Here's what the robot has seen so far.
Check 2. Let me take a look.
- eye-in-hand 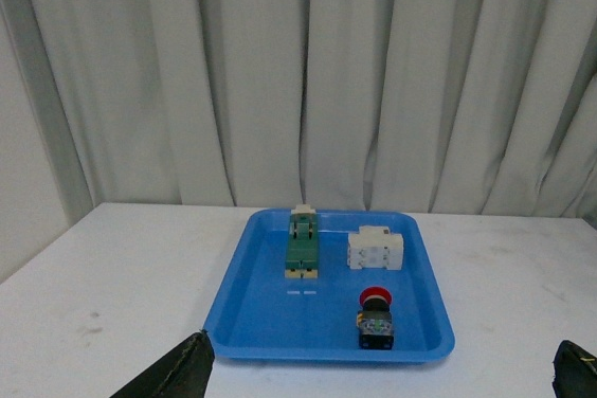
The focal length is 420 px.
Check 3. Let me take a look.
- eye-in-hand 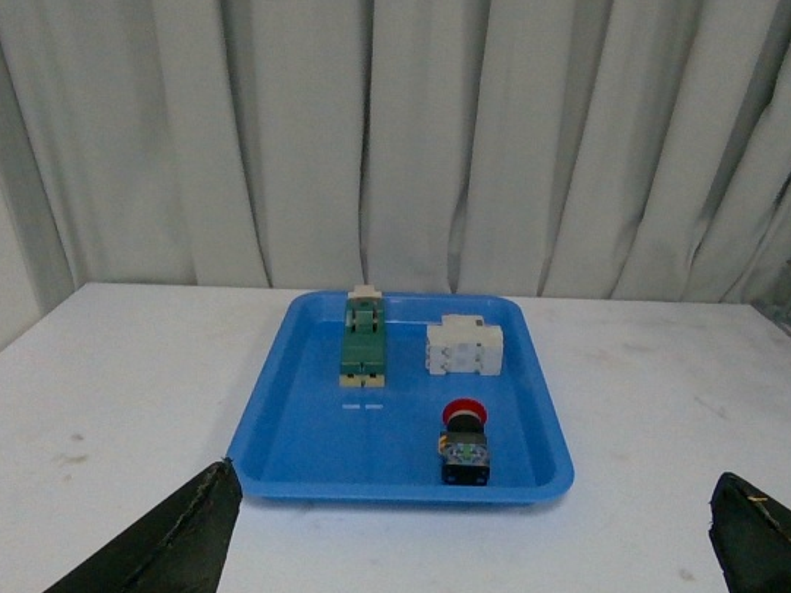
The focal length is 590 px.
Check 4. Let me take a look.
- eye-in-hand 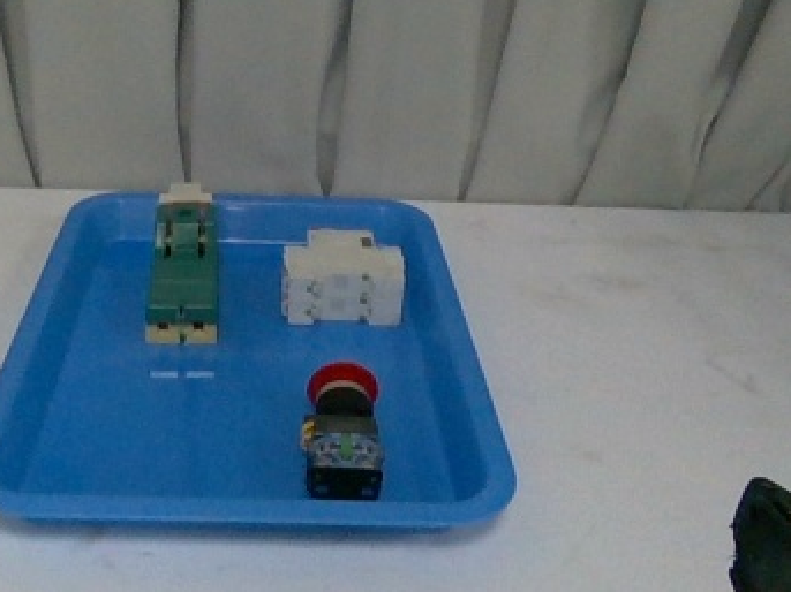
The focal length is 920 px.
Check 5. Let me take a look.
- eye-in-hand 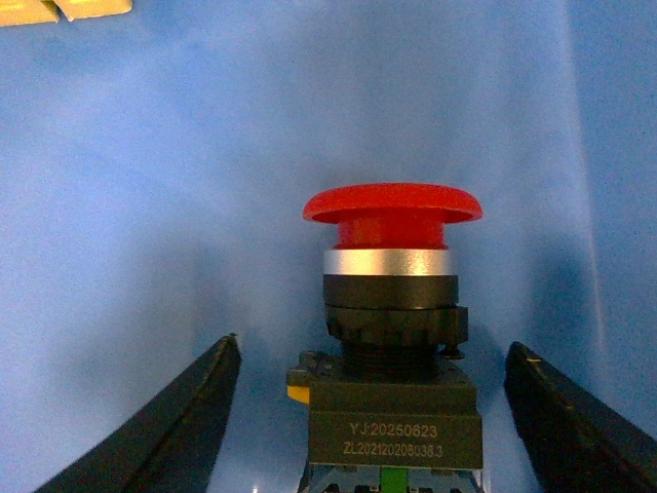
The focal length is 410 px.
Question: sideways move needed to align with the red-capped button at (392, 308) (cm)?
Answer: Right 0.5 cm

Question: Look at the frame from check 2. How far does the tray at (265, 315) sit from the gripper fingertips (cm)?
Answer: 41.4 cm

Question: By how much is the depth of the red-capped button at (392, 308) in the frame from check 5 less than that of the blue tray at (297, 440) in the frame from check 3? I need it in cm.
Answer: 41.1 cm

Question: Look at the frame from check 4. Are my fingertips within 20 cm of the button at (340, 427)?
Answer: Nope

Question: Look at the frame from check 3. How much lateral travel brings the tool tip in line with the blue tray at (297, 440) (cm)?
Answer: Left 10.7 cm

